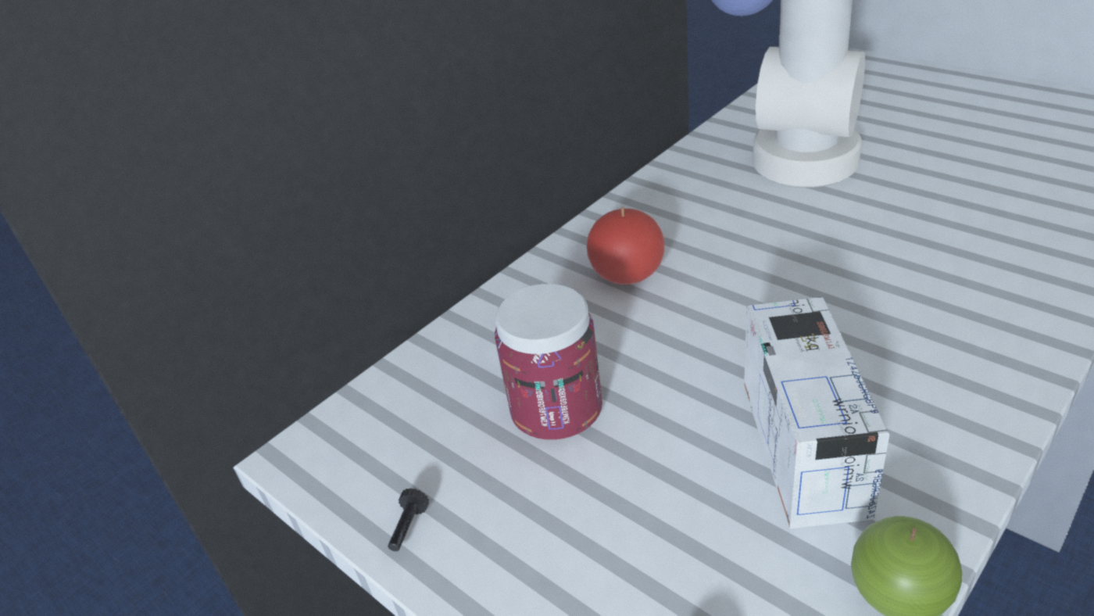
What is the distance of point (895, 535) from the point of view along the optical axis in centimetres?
55.2

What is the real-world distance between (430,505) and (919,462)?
15.45 inches

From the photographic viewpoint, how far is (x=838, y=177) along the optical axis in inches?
39.25

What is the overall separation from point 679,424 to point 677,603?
17.3 cm

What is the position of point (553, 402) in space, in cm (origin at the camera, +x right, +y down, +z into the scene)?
(0.5, 7.8, 70.2)

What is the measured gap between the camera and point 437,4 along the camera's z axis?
42.21 inches

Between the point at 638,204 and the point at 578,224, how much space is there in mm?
79

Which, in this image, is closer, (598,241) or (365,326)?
(598,241)

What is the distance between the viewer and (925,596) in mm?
533

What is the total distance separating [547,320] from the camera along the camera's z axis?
0.68 meters

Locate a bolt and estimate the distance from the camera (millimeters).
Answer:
[410,507], 676 millimeters

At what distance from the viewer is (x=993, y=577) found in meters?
1.53

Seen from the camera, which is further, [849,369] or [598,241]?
[598,241]

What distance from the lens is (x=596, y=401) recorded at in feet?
2.40

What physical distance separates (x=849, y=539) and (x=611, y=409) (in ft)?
0.74

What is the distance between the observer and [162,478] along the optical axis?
3.336 feet

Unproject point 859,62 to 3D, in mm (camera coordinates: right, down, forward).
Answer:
(344, -271, 937)

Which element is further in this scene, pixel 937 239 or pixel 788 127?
pixel 788 127
